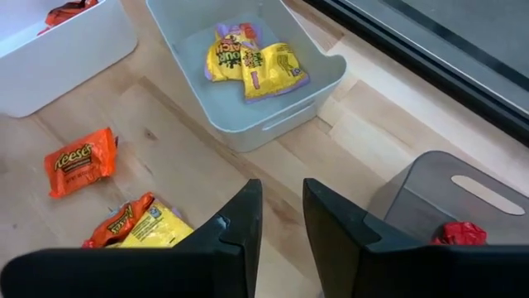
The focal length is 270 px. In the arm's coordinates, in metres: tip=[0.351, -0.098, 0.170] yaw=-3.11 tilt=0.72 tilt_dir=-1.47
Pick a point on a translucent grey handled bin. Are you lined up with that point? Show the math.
Translucent grey handled bin: at (463, 207)
Going straight down, the gripper lands at: (284, 227)
Error right in the image ≈ 0.172 m
Error up in the image ≈ 0.017 m
Image right, in the arm's axes = (cos(yaw), sin(yaw)) = (cos(-3.11), sin(-3.11)) = (-1.000, -0.032)
Image up, in the arm's axes = (-sin(yaw), cos(yaw)) = (0.032, -1.000)
Move = error right × image right + error up × image up = 0.172 × (-1.000, -0.032) + 0.017 × (0.032, -1.000) = (-0.171, -0.023) m
Target = tip + move = (0.351, -0.098) + (-0.171, -0.023) = (0.180, -0.121) m
Length of the move = √((-0.171)² + (-0.023)²) = 0.173 m
Lined up (within 0.02 m)? 0.173 ≥ 0.02, so no
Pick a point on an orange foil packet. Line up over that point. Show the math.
Orange foil packet: at (80, 160)
Going straight down, the gripper lands at: (284, 227)
Error right in the image ≈ -0.212 m
Error up in the image ≈ 0.065 m
Image right, in the arm's axes = (cos(yaw), sin(yaw)) = (cos(-3.11), sin(-3.11)) = (-1.000, -0.032)
Image up, in the arm's axes = (-sin(yaw), cos(yaw)) = (0.032, -1.000)
Move = error right × image right + error up × image up = -0.212 × (-1.000, -0.032) + 0.065 × (0.032, -1.000) = (0.214, -0.058) m
Target = tip + move = (0.351, -0.098) + (0.214, -0.058) = (0.565, -0.156) m
Length of the move = √(0.214² + (-0.058)²) = 0.222 m
Lined up before moving (within 0.02 m)? 0.222 ≥ 0.02, so no
